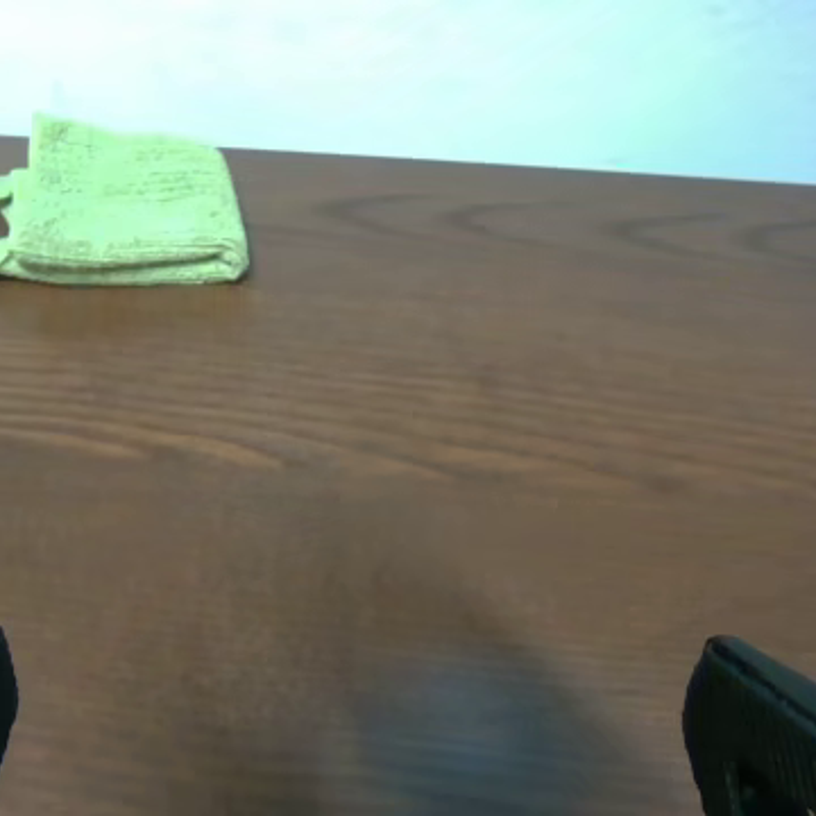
Check: the green cloth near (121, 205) lies to the left of the end effector? Yes or no?
Answer:
yes
How far does the hand have to reach forward to get level with the green cloth in cm? No need to be exact. Spell it out.
Answer:
thirty-seven centimetres
